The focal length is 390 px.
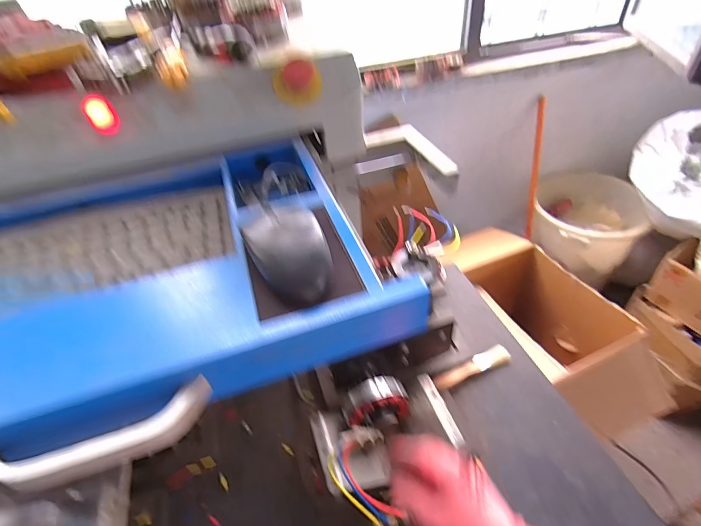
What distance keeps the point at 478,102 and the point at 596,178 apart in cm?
63.1

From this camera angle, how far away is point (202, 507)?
0.52 m

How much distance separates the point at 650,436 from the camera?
1215 millimetres

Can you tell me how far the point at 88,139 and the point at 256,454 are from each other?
0.46 meters

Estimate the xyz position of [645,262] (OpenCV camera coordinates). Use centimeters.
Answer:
(127.1, -0.1, 166.7)

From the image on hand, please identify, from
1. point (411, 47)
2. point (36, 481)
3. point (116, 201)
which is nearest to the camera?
point (36, 481)

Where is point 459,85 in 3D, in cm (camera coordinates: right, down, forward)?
(35.6, -58.0, 126.8)

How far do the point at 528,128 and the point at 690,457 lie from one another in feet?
3.75

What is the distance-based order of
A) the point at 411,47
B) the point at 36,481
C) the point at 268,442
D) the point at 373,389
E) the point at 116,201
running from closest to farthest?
the point at 36,481
the point at 116,201
the point at 373,389
the point at 268,442
the point at 411,47

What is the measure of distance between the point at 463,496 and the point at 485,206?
1.25m

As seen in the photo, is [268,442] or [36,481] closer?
[36,481]

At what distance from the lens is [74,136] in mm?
422

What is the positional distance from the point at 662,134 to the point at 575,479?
1260 mm

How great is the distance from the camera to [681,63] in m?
1.01

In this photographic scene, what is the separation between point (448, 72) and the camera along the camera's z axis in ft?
4.07

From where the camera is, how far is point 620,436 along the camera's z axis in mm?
1238

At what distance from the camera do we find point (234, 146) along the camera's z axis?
0.46 meters

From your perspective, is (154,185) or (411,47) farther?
(411,47)

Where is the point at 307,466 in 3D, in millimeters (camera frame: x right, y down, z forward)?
(-60, 285, 542)

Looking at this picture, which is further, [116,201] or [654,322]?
[654,322]

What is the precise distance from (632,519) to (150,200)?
2.252ft

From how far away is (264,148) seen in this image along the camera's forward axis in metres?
0.48

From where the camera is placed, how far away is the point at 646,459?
1194 mm
